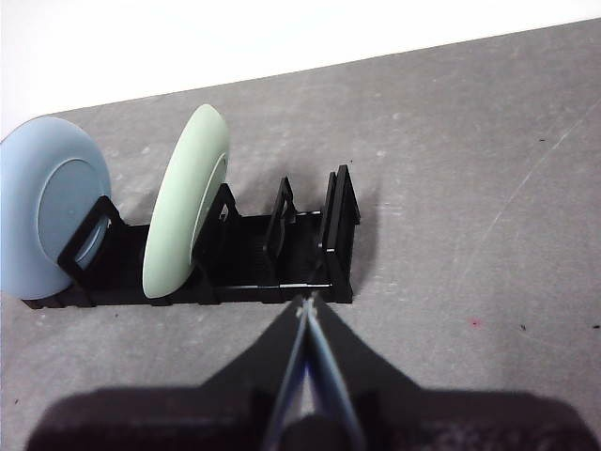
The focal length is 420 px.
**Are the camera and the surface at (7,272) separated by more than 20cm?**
yes

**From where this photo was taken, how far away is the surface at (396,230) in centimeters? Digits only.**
45.9

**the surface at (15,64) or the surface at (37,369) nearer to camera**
surface at (37,369)

